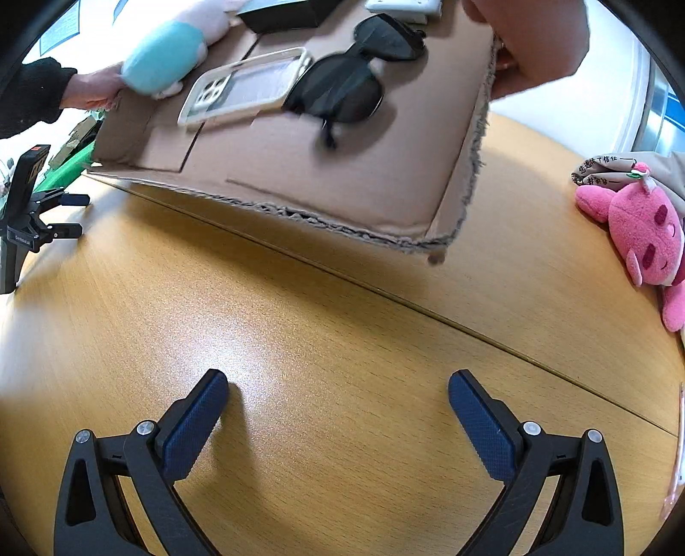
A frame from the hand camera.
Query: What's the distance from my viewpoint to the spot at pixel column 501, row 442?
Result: Roughly 6.4 centimeters
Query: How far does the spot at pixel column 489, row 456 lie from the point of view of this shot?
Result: Roughly 7.0 centimeters
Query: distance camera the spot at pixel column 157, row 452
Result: Roughly 5.6 centimeters
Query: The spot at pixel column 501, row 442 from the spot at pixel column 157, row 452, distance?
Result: Roughly 11.0 centimeters
